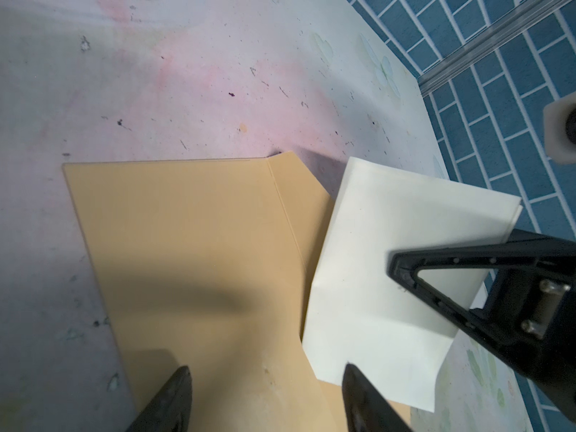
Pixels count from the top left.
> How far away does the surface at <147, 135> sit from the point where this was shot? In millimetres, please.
114 millimetres
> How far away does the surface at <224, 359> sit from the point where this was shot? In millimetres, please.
104 millimetres
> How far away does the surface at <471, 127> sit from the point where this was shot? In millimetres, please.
592 millimetres
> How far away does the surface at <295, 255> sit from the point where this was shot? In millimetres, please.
156 millimetres
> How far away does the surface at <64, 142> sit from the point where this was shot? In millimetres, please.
90 millimetres
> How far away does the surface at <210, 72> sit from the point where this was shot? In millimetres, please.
158 millimetres
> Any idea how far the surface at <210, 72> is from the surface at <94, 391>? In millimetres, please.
165 millimetres
